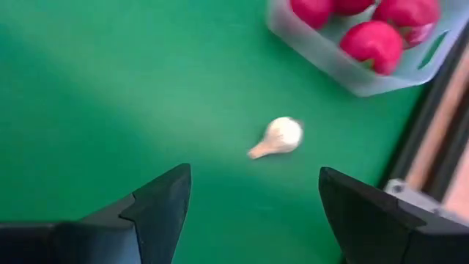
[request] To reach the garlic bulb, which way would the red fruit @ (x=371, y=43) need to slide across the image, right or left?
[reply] Left.
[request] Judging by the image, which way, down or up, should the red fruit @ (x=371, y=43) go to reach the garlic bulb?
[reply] Down.
